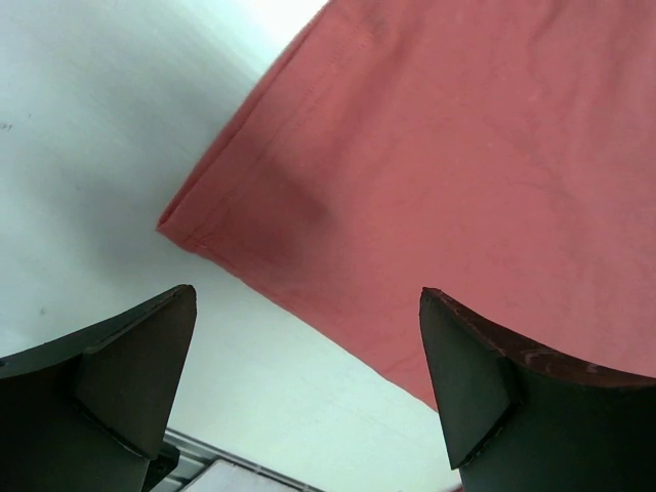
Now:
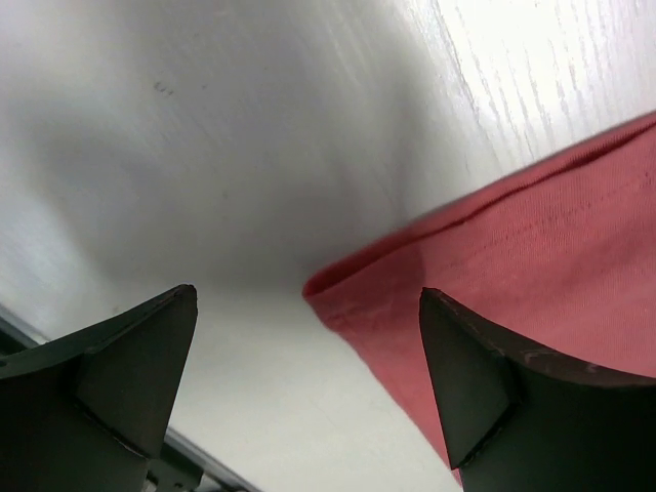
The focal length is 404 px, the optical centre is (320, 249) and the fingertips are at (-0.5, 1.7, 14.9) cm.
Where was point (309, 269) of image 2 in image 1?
[157, 210]
